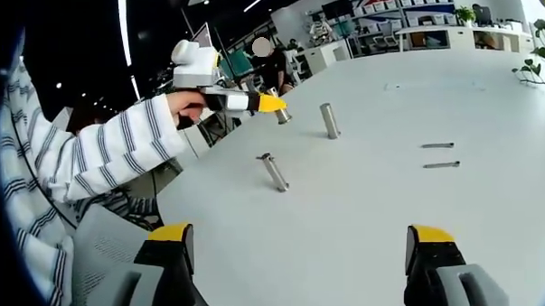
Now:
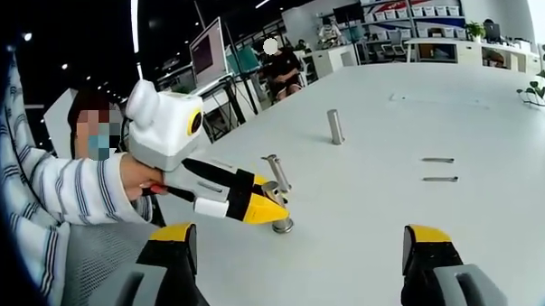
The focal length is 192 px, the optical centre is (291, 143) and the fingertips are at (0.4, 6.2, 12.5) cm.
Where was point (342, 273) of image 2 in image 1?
[346, 272]
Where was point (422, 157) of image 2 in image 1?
[420, 144]
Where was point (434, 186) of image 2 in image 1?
[435, 173]
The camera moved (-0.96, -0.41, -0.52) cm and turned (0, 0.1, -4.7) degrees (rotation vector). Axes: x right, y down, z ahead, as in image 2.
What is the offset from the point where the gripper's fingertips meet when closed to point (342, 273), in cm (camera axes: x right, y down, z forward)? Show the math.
In image 1: (346, 272)
Lens distortion: too large to triangulate
Depth ≈ 14.7 cm
Right of the camera ≈ 4.9 cm
Down from the camera ≈ 12.5 cm
Offset = (right, down, depth) - fingertips = (4.9, 12.5, 14.7) - (0.4, 6.2, 12.5) = (4.5, 6.3, 2.2) cm
Between the fingers? no
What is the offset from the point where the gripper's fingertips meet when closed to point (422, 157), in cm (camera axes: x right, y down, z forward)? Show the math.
In image 1: (420, 144)
Lens distortion: too large to triangulate
Depth ≈ 24.2 cm
Right of the camera ≈ 20.0 cm
Down from the camera ≈ 2.2 cm
Offset = (right, down, depth) - fingertips = (20.0, 2.2, 24.2) - (0.4, 6.2, 12.5) = (19.6, -4.0, 11.7) cm
Between the fingers? no
